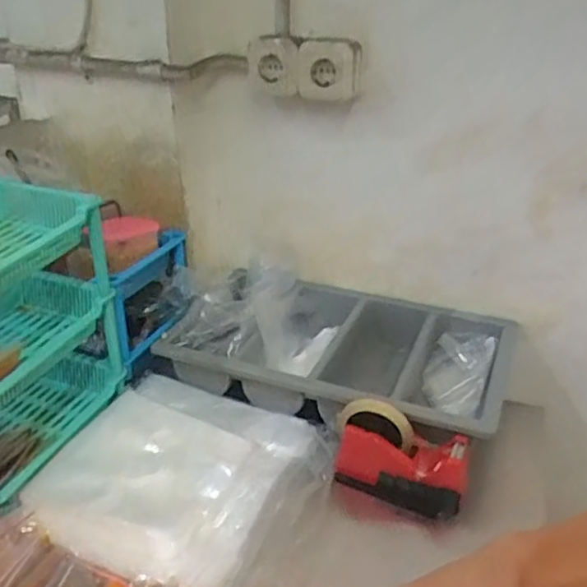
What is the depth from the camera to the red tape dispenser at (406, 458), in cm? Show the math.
Opposite edges: (337, 423), (468, 477)
Real span across the line of sight ≈ 17.6 cm
Span in the image = √((468 - 337)² + (477 - 423)²) = 142 px
Focal length ≈ 620 px
Distance = focal length × real span / span in the image = 620 × 17.6 / 142 = 76.8 cm
